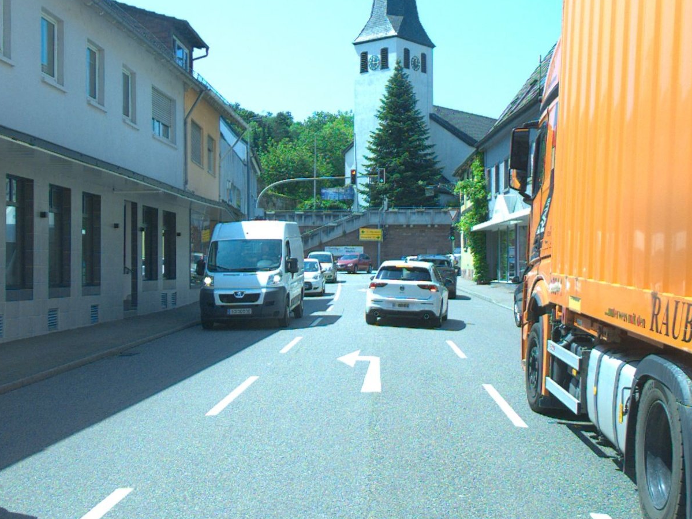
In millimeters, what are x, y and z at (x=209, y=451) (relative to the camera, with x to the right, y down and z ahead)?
(-1120, 1502, 7593)

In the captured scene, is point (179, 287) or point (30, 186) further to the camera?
point (179, 287)

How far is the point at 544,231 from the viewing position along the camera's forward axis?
997cm

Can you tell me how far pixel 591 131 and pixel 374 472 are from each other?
10.5 feet

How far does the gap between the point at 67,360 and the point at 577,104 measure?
8884 mm

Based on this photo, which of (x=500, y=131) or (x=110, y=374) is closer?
(x=110, y=374)

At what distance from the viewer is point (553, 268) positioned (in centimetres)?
936

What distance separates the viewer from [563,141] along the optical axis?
8.88 m

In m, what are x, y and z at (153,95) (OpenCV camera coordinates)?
(-5.29, -4.29, 25.30)

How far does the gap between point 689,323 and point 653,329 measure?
653 mm

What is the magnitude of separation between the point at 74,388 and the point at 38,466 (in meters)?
4.88

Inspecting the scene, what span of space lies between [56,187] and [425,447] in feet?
43.3

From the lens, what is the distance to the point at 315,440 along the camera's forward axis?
310 inches

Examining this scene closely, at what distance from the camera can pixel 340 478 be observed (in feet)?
21.3

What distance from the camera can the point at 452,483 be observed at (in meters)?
6.58

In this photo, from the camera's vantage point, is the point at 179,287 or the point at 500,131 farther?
the point at 500,131

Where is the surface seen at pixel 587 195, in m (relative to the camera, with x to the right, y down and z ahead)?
(1.95, -0.50, 7.70)

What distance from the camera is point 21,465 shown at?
7.15 m

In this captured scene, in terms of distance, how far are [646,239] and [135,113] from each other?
19569 mm

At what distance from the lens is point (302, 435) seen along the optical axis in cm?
812

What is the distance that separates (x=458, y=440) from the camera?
8067mm

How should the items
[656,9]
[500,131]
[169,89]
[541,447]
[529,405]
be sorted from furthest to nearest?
[500,131], [169,89], [529,405], [541,447], [656,9]

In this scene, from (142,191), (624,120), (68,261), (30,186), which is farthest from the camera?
(142,191)
